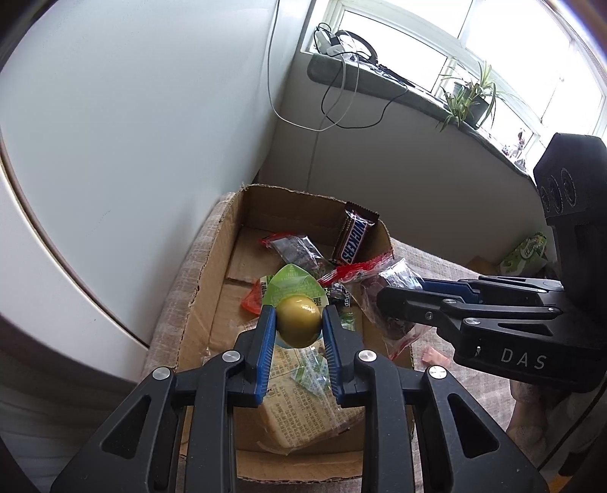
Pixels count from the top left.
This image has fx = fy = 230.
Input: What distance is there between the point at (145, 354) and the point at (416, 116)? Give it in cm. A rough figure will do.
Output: Close to 72 cm.
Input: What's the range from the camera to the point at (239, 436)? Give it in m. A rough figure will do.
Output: About 0.14 m from the camera.
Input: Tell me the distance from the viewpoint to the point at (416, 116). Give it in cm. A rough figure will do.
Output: 49 cm or so.
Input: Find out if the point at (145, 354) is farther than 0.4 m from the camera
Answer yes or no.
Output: no
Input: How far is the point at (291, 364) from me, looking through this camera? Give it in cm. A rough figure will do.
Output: 16 cm or so.
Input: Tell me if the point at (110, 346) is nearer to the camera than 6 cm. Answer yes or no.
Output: no
